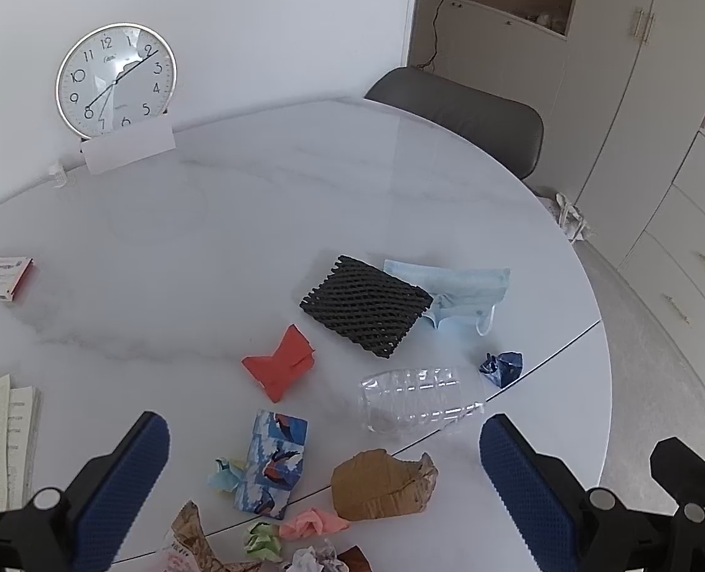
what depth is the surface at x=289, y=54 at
It's about 76.1 cm away.
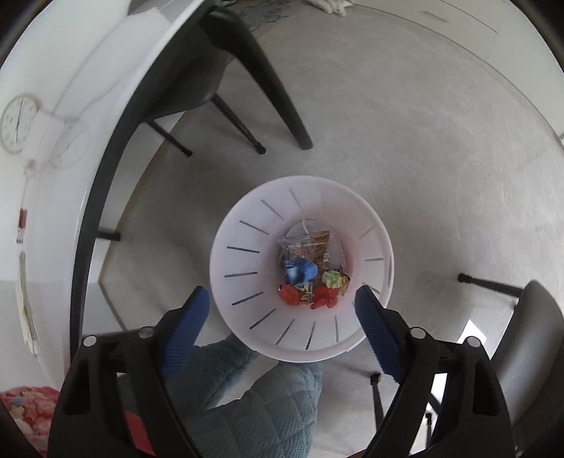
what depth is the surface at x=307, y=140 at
It's about 76.8 cm away.
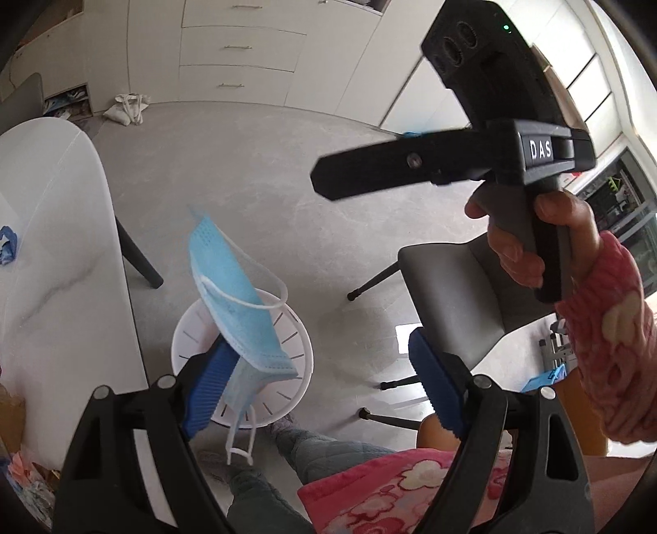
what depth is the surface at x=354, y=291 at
It's about 106.2 cm away.
